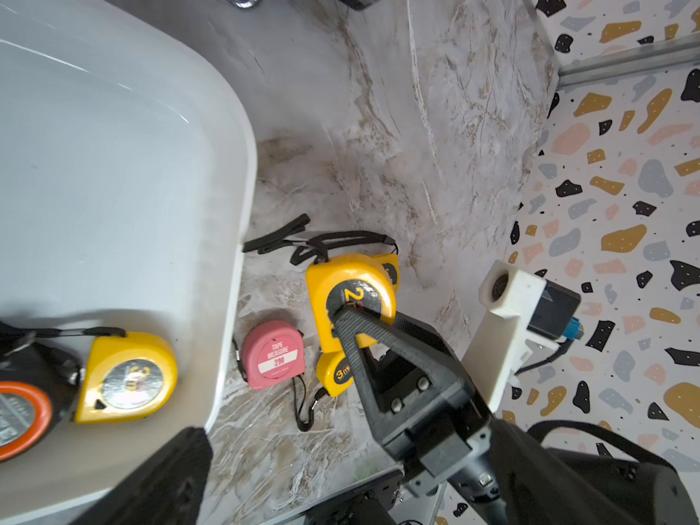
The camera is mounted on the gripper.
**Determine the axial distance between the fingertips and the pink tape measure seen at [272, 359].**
Roughly 6 inches.

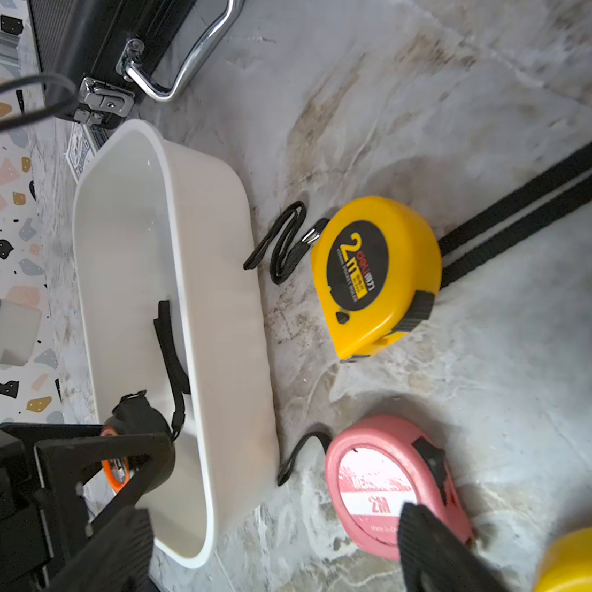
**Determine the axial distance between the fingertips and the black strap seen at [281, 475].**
Roughly 4 inches.

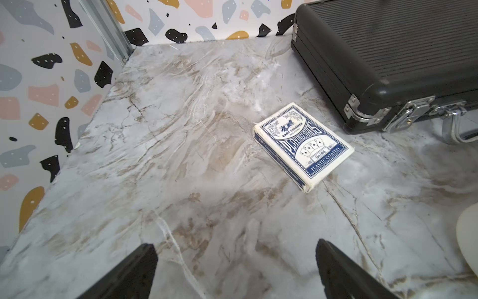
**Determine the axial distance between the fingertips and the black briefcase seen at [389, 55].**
Roughly 5 inches.

